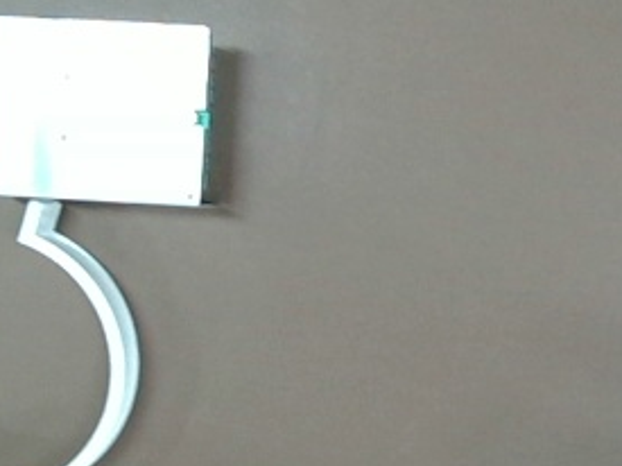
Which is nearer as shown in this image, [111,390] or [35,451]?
[111,390]

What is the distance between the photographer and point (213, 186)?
0.53 metres

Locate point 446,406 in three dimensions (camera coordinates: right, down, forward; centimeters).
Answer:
(8.0, 10.1, 50.8)

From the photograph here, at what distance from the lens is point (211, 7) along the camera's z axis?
0.52 meters

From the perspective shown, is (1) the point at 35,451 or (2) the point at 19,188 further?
(1) the point at 35,451

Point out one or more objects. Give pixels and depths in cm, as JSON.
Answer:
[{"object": "white curved strip", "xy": [125, 358], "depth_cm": 52.0}]

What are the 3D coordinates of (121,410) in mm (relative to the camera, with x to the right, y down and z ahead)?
(-107, 102, 524)

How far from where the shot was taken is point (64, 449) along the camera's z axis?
548mm

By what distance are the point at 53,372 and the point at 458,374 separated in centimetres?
24.1

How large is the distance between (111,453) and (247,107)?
22.1 centimetres

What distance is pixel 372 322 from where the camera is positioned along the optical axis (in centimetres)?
51.4

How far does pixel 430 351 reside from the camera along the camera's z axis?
50.8 cm

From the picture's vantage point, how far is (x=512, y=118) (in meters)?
0.49

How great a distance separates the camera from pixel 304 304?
1.706 ft

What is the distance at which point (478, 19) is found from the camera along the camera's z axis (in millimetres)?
495

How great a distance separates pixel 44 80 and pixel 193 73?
0.277 feet

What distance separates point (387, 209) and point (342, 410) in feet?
0.40
